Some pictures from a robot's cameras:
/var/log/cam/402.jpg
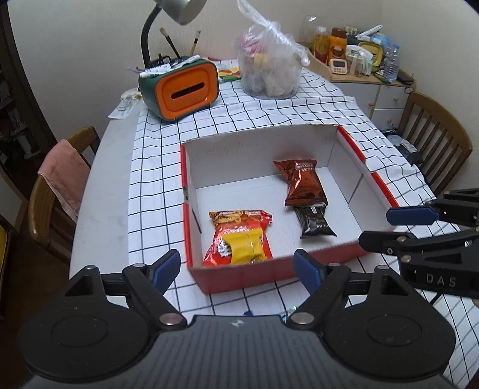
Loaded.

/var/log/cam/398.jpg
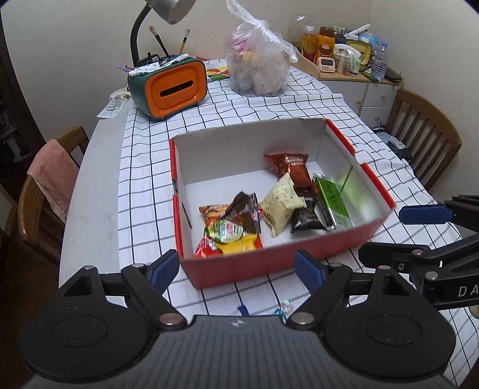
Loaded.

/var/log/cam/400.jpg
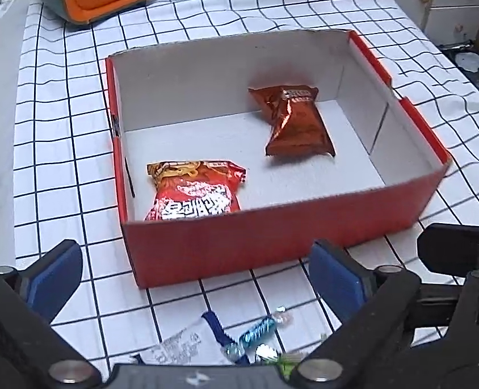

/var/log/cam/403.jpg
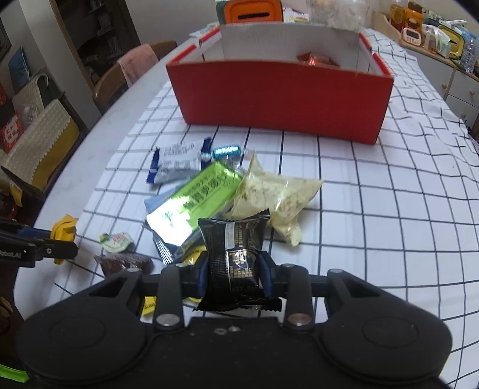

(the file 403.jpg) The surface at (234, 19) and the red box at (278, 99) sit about 19.4 inches from each other.
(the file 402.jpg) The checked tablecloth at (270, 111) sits 22.9 inches from the camera.
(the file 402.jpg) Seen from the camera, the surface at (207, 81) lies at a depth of 21.5 inches.
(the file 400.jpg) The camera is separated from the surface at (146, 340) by 13.3 inches.
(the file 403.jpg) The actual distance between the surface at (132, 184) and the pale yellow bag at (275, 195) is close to 7.7 inches.
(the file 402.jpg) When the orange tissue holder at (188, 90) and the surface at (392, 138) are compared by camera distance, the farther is the surface at (392, 138).
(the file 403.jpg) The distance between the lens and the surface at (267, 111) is 10.5 inches.
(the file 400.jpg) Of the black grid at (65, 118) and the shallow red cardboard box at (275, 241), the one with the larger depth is the black grid.
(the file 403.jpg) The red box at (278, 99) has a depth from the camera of 9.5 inches.
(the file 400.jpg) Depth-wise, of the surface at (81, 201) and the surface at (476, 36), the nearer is the surface at (81, 201).
